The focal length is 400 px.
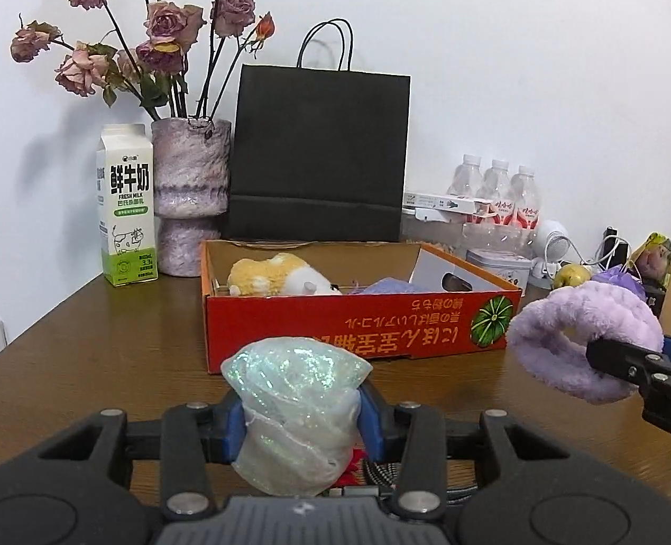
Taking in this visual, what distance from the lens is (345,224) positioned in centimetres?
57.5

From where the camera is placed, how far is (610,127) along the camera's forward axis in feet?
2.295

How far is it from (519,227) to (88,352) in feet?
2.288

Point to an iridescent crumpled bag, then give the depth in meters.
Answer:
(296,415), 0.121 meters

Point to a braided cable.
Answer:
(378,473)

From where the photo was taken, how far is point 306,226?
22.44 inches

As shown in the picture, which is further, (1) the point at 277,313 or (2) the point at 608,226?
(2) the point at 608,226

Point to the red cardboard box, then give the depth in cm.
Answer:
[360, 322], 33.7 cm

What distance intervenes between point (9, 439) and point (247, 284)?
30.7 cm

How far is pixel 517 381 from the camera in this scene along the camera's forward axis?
342 mm

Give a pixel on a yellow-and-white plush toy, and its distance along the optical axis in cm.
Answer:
(278, 281), 46.0 cm

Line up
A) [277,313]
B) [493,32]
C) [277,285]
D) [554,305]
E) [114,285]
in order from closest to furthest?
[554,305], [277,313], [277,285], [114,285], [493,32]

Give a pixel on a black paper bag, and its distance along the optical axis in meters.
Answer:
[320,156], 0.549 meters

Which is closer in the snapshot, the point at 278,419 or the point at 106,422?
the point at 106,422

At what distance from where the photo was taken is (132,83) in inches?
19.36

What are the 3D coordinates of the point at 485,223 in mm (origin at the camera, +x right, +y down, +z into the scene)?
(268, -88, 665)

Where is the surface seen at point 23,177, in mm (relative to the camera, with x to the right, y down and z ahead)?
(-607, -198, 581)

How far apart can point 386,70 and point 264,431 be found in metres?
0.662

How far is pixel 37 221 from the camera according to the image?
1.999ft

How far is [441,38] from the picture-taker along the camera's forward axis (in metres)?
0.619

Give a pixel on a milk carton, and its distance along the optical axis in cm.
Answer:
(127, 227), 49.2 cm

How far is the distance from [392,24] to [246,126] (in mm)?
340

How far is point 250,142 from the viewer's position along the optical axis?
53.3 cm
